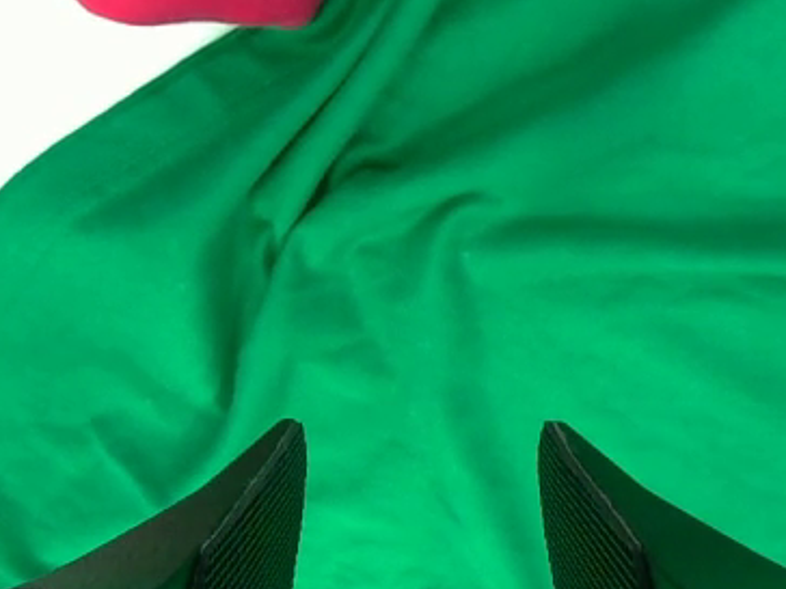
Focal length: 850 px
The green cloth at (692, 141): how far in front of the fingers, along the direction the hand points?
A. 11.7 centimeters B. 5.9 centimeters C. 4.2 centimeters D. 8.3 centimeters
A
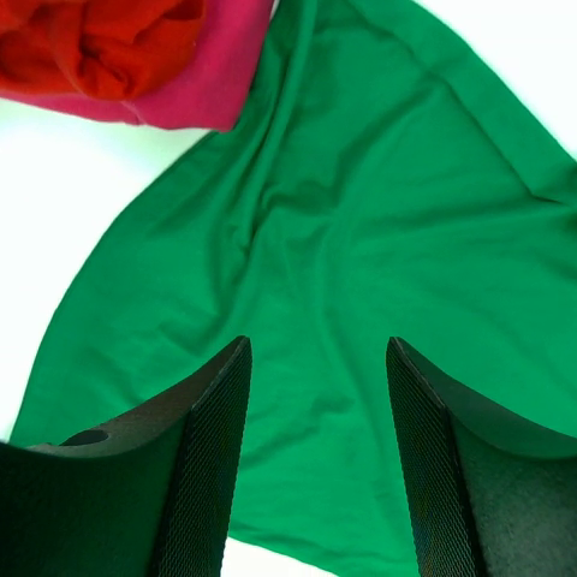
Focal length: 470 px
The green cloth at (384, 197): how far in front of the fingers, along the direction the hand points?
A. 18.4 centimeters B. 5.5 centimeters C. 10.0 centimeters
A
